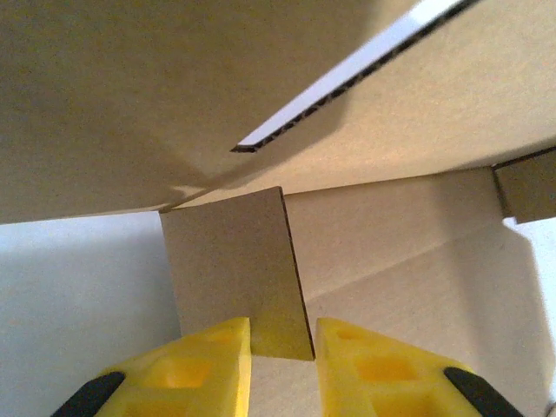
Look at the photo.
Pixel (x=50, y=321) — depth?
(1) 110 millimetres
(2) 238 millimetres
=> 1
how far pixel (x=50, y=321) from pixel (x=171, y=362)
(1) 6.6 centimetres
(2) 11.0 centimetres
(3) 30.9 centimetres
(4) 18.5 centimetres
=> 1
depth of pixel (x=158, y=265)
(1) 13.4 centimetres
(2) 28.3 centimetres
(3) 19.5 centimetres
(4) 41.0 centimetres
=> 1
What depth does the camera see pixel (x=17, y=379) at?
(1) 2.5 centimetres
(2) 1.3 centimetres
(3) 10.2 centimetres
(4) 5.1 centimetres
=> 3
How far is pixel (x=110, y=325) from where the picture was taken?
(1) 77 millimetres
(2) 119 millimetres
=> 2
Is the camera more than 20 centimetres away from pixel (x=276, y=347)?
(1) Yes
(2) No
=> 2
